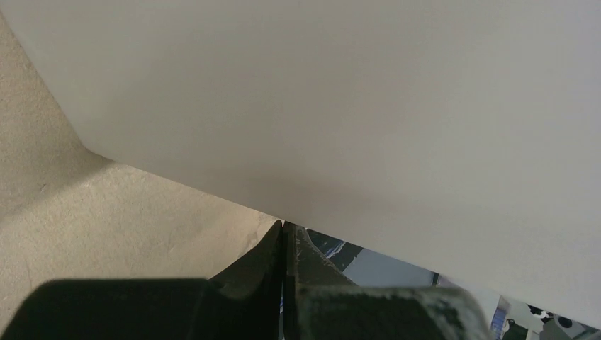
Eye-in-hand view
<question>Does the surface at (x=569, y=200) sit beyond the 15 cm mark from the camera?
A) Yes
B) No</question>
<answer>B</answer>
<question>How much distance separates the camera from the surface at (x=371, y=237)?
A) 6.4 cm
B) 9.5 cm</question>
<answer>B</answer>
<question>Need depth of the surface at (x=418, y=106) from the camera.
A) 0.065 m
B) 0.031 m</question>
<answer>A</answer>
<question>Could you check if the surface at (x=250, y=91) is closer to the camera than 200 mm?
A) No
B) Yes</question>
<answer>B</answer>
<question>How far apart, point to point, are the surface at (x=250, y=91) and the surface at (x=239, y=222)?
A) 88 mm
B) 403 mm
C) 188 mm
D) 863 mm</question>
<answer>C</answer>
